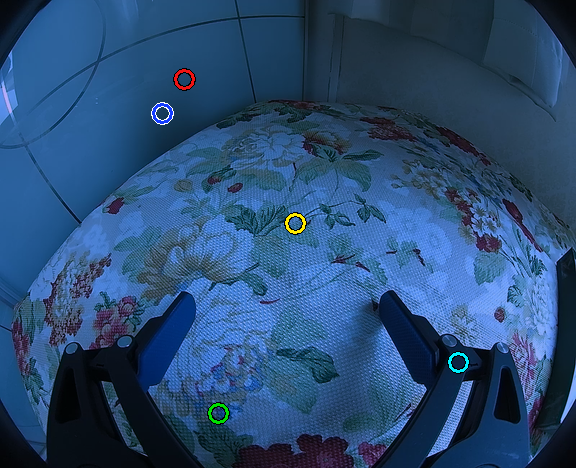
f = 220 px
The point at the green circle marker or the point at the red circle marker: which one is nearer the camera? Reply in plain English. That's the point at the green circle marker.
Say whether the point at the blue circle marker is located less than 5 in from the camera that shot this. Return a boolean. false
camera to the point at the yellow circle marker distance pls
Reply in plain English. Maybe 6.1 in.
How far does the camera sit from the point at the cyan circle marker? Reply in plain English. Its depth is about 2.0 in.
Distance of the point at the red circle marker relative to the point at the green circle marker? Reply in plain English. About 15.2 in apart.
